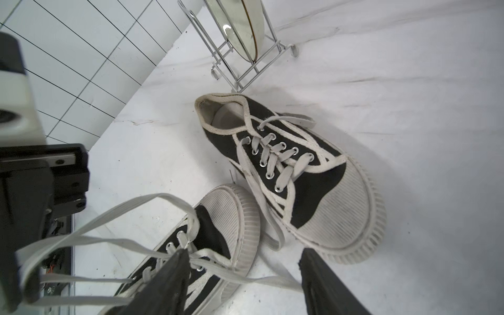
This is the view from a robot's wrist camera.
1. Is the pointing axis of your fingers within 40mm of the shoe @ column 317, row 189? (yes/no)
No.
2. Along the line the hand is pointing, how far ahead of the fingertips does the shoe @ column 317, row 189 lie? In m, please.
0.072
